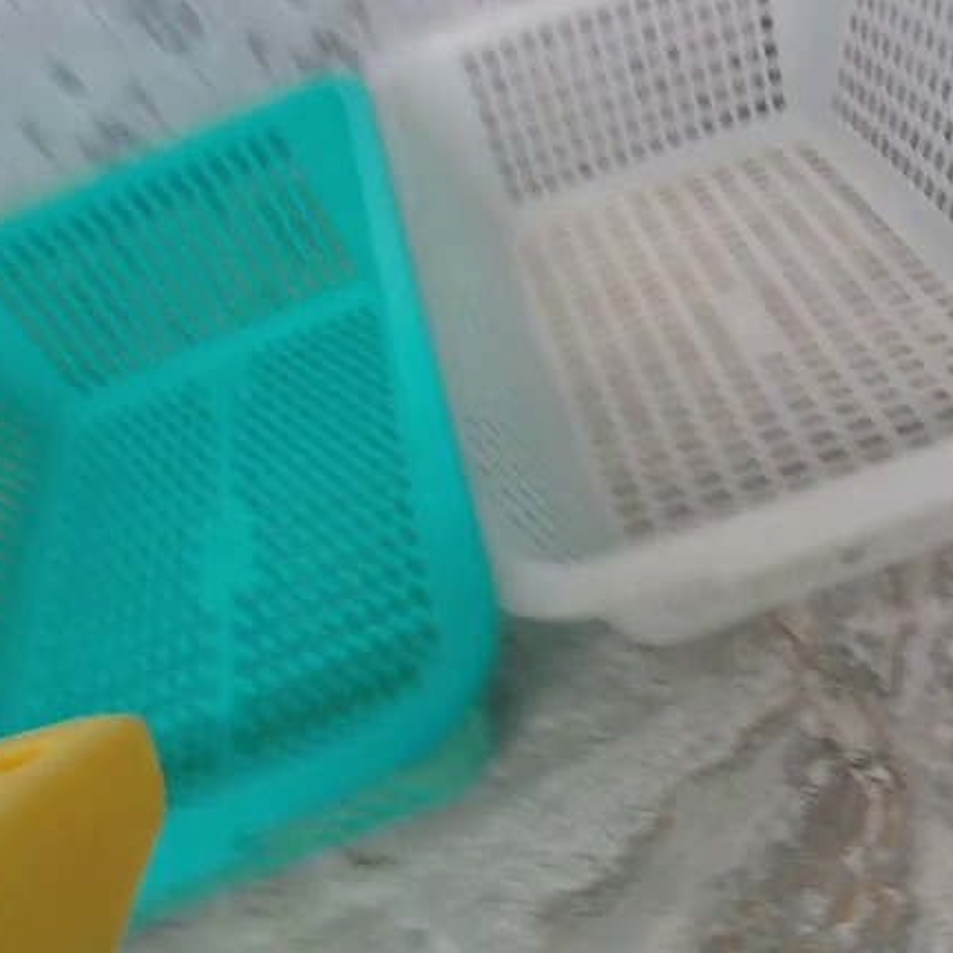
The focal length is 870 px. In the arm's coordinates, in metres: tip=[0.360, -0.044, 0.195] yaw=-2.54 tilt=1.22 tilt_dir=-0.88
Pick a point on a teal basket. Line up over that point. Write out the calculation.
Teal basket: at (164, 489)
Going straight down, the gripper lands: below the image
Gap right in the image ≈ -0.239 m
Gap up in the image ≈ 0.221 m
Image right, in the arm's axes = (cos(yaw), sin(yaw)) = (cos(-2.54), sin(-2.54)) = (-0.824, -0.566)
Image up, in the arm's axes = (-sin(yaw), cos(yaw)) = (0.566, -0.824)
Move = gap right * image right + gap up * image up = -0.239 * (-0.824, -0.566) + 0.221 * (0.566, -0.824) = (0.322, -0.047) m
Target = tip + move = (0.360, -0.044) + (0.322, -0.047) = (0.682, -0.091) m
Distance to move = sqrt(0.322^2 + (-0.047)^2) = 0.325 m
Lined up already (within 0.02 m)? 0.325 >= 0.02, so no
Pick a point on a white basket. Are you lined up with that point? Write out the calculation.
White basket: at (832, 257)
Going straight down, the gripper lands: below the image
Gap right in the image ≈ 0.085 m
Gap up in the image ≈ 0.298 m
Image right, in the arm's axes = (cos(yaw), sin(yaw)) = (cos(-2.54), sin(-2.54)) = (-0.824, -0.566)
Image up, in the arm's axes = (-sin(yaw), cos(yaw)) = (0.566, -0.824)
Move = gap right * image right + gap up * image up = 0.085 * (-0.824, -0.566) + 0.298 * (0.566, -0.824) = (0.099, -0.294) m
Target = tip + move = (0.360, -0.044) + (0.099, -0.294) = (0.459, -0.338) m
Distance to move = sqrt(0.099^2 + (-0.294)^2) = 0.310 m
Lined up (within 0.02 m)? 0.310 >= 0.02, so no
